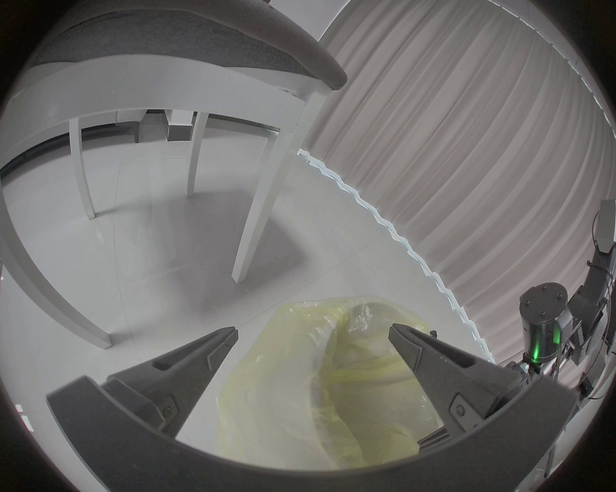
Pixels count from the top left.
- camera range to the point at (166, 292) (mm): 287
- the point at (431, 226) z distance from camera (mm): 1051
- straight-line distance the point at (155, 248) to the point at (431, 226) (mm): 1484
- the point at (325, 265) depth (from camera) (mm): 599
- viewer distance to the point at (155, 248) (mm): 328
